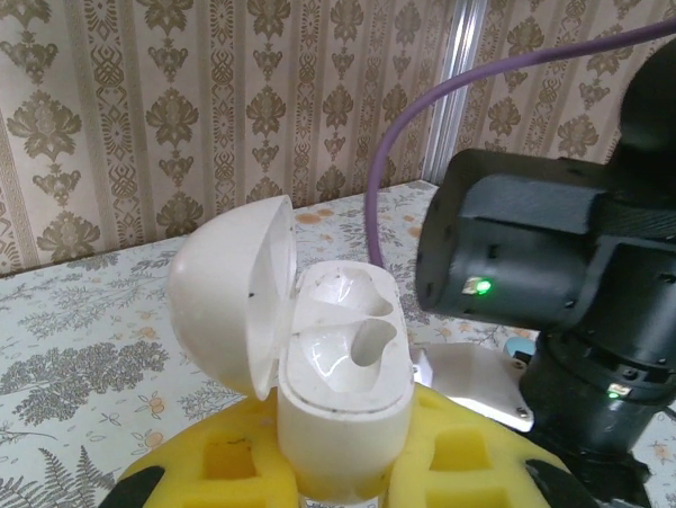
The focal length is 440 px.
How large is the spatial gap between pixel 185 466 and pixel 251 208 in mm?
40

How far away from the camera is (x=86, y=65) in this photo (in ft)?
1.542

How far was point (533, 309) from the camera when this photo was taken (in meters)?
0.172

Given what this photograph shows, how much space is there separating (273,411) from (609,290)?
165 mm

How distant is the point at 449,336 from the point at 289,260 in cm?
42.8

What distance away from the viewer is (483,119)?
0.867 metres

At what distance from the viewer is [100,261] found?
1.760ft

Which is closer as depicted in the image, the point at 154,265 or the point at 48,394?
the point at 48,394

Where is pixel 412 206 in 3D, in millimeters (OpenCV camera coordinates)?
(137, -87, 809)

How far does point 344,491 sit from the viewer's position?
0.205 feet

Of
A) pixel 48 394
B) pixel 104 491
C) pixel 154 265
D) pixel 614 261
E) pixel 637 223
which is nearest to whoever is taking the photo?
pixel 637 223

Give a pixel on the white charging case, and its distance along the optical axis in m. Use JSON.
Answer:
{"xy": [338, 375], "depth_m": 0.067}

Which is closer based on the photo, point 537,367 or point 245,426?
point 245,426

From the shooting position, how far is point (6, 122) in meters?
0.446

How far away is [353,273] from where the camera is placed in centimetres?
9.0

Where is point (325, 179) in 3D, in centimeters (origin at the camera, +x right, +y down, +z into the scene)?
(-2.2, -13.3, 78.3)

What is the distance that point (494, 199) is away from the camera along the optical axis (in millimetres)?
162

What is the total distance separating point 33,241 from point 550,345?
1.809 ft
